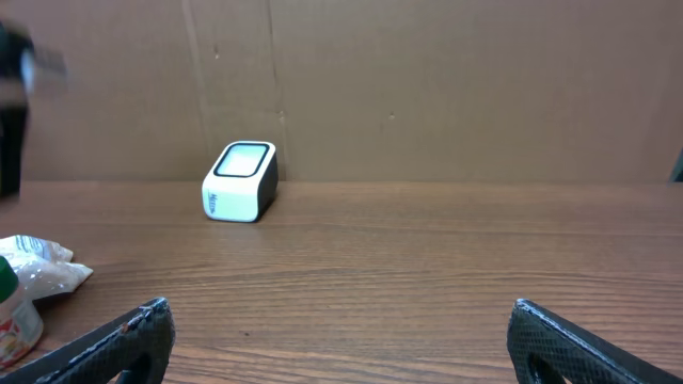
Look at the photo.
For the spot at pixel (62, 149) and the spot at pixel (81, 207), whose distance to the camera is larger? The spot at pixel (62, 149) is further away.
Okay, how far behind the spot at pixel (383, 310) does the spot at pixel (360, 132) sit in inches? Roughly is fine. Around 10 in, I think.
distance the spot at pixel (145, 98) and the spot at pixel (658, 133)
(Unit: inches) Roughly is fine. Roughly 34 in in a straight line.
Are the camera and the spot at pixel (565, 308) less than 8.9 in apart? no
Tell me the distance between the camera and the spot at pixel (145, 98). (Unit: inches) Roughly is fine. It's roughly 24 in from the lens.
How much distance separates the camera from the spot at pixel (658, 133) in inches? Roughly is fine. Maybe 22 in.
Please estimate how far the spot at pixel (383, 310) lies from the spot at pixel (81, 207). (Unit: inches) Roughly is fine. Just about 22 in.
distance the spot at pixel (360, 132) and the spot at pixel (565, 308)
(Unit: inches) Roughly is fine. My estimate is 15 in.
